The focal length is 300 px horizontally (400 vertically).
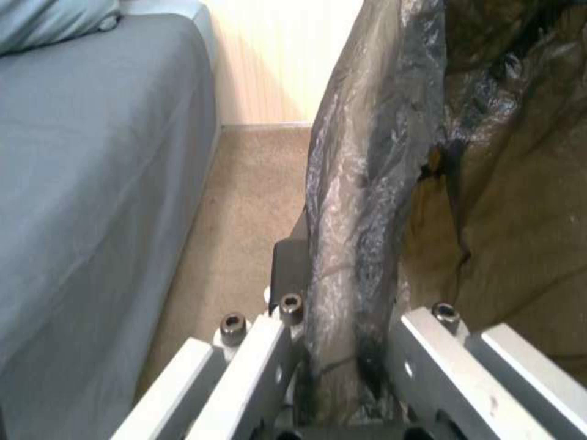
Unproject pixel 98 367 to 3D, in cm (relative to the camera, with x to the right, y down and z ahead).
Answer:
(-20.8, 11.4, 31.5)

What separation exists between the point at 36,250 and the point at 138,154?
159 millimetres

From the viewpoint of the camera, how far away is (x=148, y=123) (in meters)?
0.42

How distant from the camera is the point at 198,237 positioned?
2.211 feet

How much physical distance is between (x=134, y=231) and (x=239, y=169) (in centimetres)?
44.6

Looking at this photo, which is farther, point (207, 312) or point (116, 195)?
point (207, 312)

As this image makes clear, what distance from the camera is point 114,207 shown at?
0.35m

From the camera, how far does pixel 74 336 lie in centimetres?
28.6

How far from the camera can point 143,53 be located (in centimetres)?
49.2

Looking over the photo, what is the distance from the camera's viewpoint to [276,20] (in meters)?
0.73

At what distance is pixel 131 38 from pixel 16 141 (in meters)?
0.26

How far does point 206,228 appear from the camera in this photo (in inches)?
27.06

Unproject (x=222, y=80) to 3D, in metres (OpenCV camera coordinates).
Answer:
(-0.197, -0.303, 0.834)

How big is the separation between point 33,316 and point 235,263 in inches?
15.43

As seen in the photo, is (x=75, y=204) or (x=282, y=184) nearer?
(x=75, y=204)

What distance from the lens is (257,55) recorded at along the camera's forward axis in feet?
2.58

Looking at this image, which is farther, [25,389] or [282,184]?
[282,184]
